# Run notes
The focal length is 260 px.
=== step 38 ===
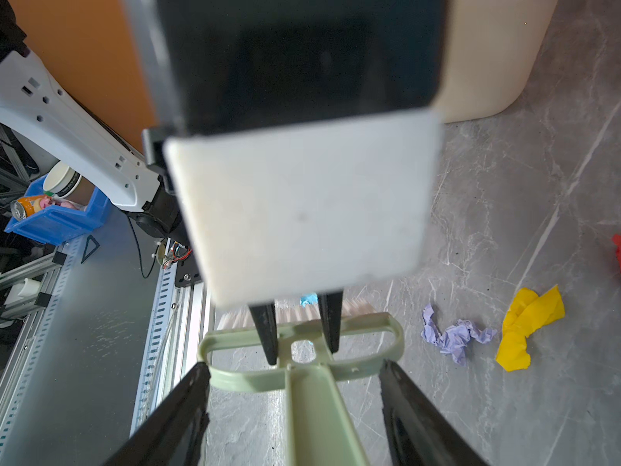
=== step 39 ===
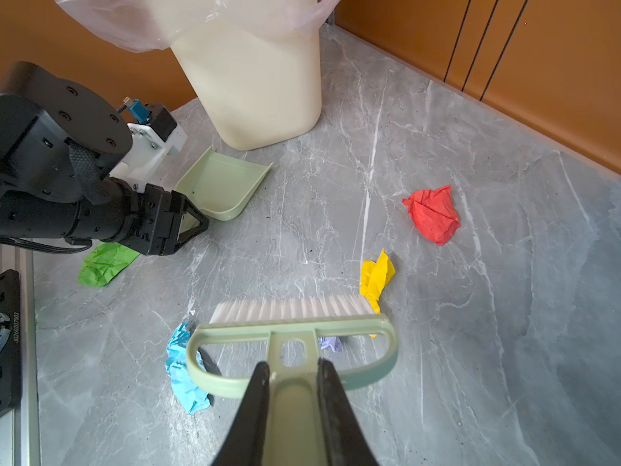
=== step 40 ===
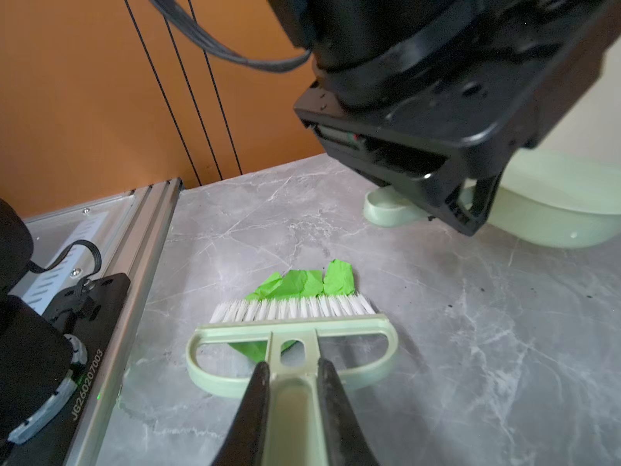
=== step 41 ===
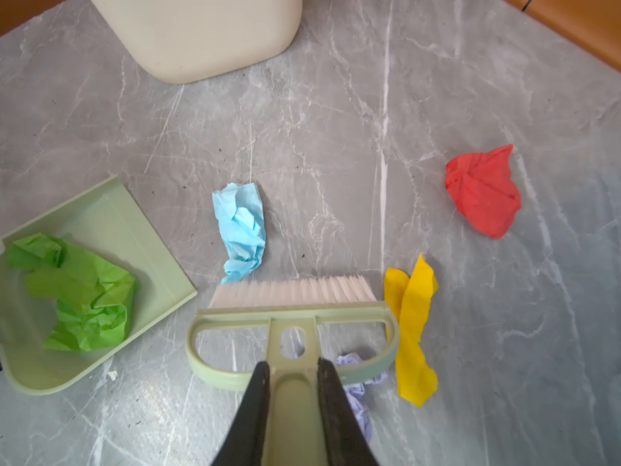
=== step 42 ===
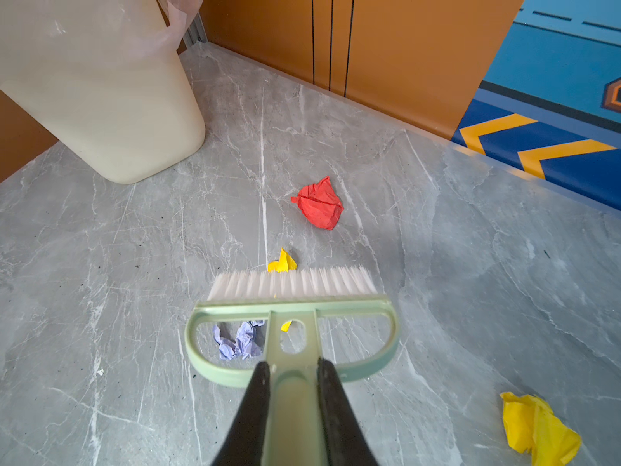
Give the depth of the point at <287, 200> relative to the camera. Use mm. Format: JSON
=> {"estimate_mm": 377}
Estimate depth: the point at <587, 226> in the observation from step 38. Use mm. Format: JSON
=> {"estimate_mm": 297}
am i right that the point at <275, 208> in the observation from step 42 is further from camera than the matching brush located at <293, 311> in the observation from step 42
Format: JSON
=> {"estimate": true}
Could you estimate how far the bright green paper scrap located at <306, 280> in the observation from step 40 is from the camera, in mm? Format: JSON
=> {"estimate_mm": 216}
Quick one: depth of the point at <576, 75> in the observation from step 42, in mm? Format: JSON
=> {"estimate_mm": 305}
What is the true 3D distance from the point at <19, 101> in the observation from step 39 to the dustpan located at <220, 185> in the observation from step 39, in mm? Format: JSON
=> {"estimate_mm": 276}
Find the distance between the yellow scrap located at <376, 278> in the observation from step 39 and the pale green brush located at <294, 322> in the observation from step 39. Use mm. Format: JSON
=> {"estimate_mm": 204}
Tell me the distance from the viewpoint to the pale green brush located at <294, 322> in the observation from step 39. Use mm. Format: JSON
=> {"estimate_mm": 109}
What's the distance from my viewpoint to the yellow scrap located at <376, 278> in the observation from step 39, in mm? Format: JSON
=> {"estimate_mm": 297}
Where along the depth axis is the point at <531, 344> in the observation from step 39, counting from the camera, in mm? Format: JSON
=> {"estimate_mm": 268}
